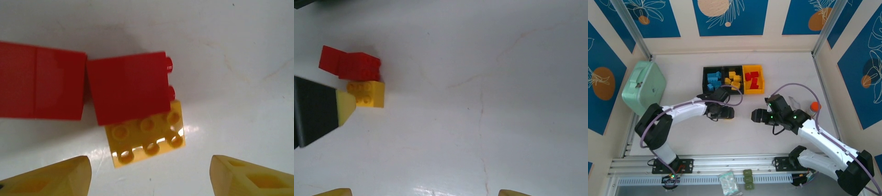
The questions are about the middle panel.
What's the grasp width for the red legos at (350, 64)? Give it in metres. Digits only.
0.03
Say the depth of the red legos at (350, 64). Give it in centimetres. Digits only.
25
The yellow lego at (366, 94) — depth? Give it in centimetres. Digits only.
25
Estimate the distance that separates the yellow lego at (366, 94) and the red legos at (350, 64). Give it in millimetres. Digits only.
42
